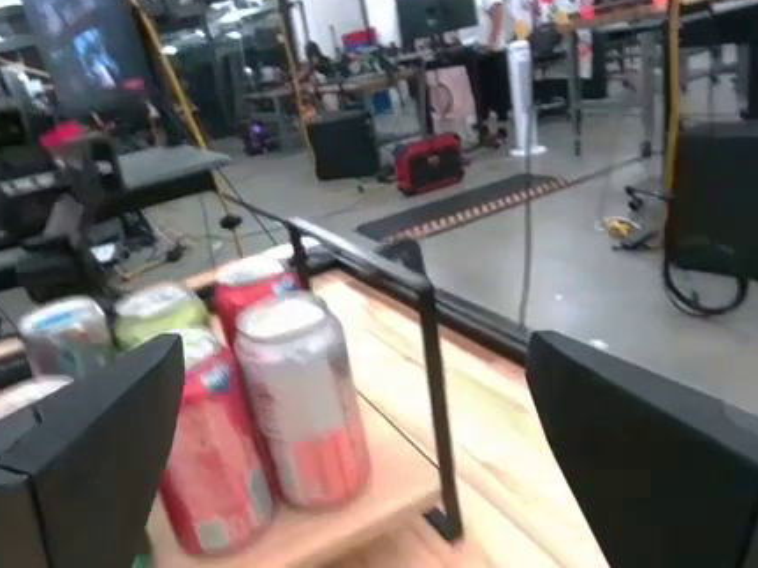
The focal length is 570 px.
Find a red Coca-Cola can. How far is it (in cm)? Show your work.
Pixel: (255, 278)
Opposite edges: (216, 315), (280, 260)
Size in pixels = sqrt((280 - 216)^2 + (315 - 260)^2) = 84 px
Real size: about 6.1 cm
Depth = focal length * real size / size in pixels = 570 * 6.1 / 84 = 41.4 cm
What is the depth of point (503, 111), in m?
4.452
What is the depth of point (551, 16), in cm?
403.7
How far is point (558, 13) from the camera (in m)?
3.663
